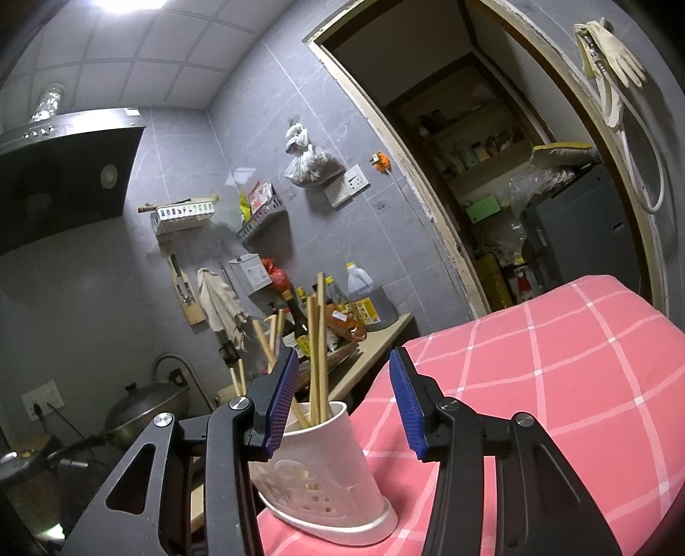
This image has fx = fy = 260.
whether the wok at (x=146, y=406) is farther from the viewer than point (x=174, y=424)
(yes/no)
yes
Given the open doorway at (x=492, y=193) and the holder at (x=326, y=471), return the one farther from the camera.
That would be the open doorway.
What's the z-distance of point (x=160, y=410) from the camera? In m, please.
Estimated at 0.428m.
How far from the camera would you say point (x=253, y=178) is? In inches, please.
Close to 45.1in.
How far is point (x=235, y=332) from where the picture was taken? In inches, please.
Point (x=235, y=332) sits about 36.1in away.
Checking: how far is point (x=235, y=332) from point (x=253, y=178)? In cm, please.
Approximately 72.3cm.
